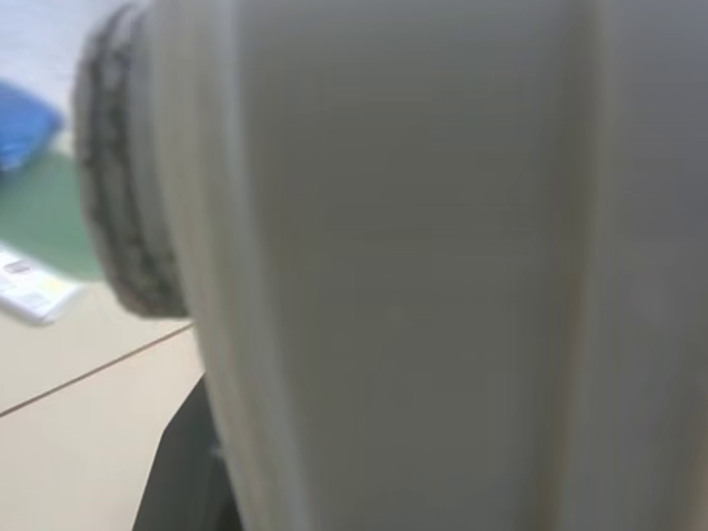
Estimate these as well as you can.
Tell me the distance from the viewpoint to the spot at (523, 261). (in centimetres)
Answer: 5.2 cm, roughly.
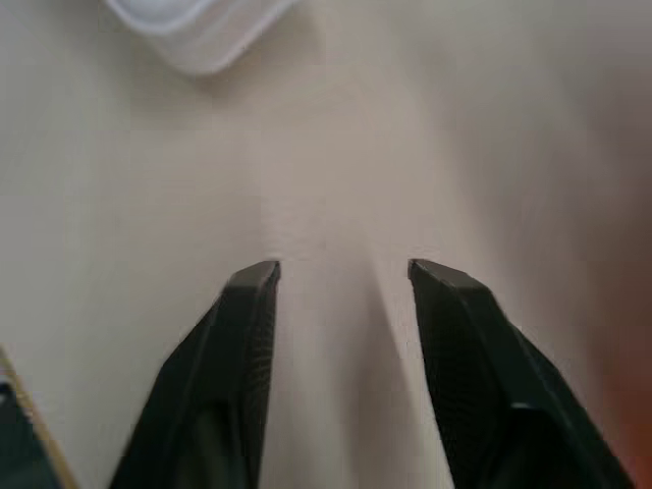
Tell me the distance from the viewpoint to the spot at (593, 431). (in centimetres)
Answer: 5.8 cm, roughly.
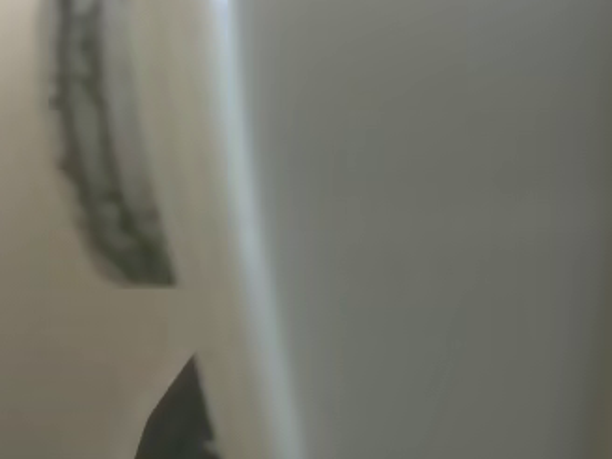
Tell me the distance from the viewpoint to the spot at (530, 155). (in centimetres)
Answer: 5.0 cm, roughly.
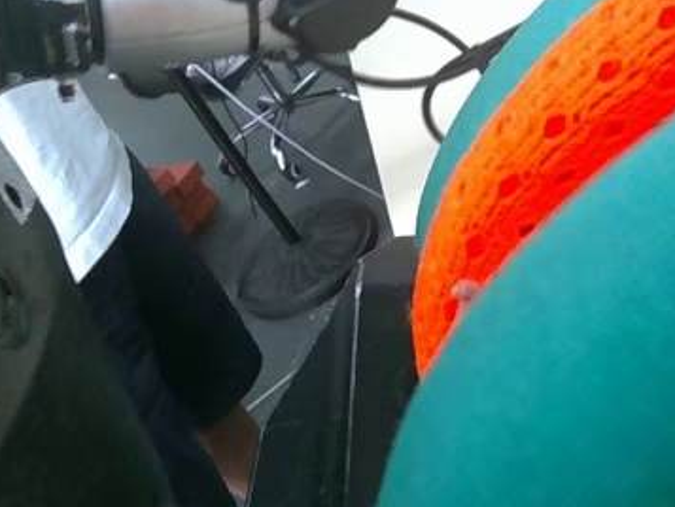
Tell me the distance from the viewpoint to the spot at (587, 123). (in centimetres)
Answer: 6.1 cm, roughly.
